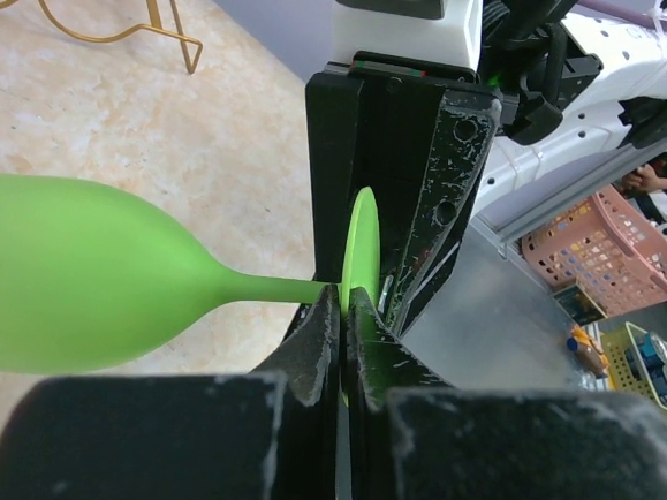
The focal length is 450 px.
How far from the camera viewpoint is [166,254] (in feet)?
0.47

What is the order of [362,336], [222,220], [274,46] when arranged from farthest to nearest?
[274,46], [222,220], [362,336]

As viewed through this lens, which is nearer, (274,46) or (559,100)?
(559,100)

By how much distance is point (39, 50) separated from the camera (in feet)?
1.46

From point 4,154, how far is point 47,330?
1.054 ft

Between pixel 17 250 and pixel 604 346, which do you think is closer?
pixel 17 250

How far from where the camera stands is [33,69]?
0.43 metres

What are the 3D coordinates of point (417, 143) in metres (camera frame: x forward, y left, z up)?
(0.185, -0.035, 0.044)

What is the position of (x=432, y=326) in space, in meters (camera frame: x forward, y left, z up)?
(0.594, -0.131, -0.101)

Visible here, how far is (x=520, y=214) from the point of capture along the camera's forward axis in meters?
0.80

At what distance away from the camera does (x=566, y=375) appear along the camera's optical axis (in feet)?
2.43

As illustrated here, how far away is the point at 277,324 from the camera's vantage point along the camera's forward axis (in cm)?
45.3

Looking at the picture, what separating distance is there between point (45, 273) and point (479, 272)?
69.2 centimetres

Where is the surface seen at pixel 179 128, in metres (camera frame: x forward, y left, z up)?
(0.503, 0.173, 0.136)

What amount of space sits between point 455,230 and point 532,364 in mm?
581

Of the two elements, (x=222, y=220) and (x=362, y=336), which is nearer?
(x=362, y=336)

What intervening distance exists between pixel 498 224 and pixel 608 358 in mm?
559

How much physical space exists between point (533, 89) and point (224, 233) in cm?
32.0

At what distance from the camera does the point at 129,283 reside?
0.14 metres

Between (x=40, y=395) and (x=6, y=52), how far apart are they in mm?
518

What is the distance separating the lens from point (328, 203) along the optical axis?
0.614 ft

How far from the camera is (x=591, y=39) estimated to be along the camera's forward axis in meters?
0.30

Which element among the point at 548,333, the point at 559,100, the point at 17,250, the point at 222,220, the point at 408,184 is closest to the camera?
the point at 17,250
